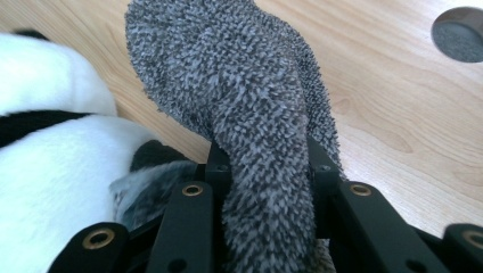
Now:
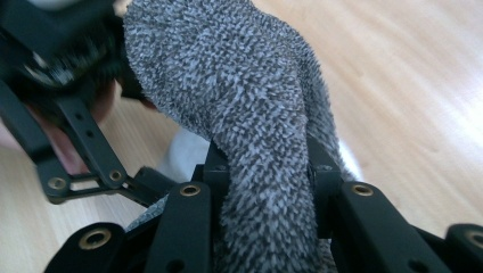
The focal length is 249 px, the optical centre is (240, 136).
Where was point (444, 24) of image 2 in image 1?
out of view
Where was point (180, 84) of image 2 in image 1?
moved
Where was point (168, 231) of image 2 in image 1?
on the gripper
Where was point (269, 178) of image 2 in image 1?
moved
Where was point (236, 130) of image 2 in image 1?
moved
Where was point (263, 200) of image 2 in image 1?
moved
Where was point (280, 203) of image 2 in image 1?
moved
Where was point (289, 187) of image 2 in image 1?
moved
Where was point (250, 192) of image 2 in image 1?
moved
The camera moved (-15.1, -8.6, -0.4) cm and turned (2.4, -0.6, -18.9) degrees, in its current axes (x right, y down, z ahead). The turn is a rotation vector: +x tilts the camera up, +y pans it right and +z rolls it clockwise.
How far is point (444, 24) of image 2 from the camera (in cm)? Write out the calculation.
Match in image 1: out of view, so can't triangulate
Estimated depth ~ 26.7 cm
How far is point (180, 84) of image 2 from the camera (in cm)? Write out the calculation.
Match in image 1: it moved, so can't triangulate
Estimated depth ~ 9.3 cm
